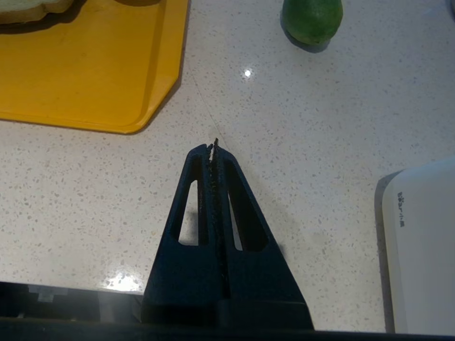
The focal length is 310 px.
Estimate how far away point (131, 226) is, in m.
0.318
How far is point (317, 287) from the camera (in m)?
0.312
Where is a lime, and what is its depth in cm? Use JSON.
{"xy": [311, 19], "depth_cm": 35.0}
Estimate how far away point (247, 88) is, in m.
0.370
